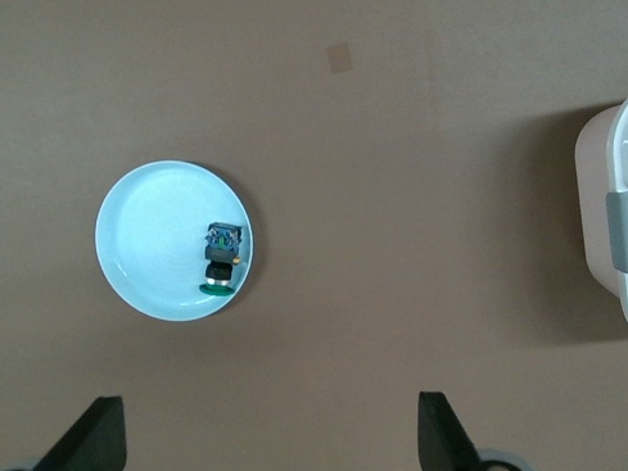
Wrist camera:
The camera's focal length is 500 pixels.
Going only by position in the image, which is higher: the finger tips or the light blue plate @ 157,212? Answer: the light blue plate @ 157,212
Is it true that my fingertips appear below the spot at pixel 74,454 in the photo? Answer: no
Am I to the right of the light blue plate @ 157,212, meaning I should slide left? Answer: yes
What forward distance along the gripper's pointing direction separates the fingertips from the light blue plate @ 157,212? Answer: approx. 41.8 cm
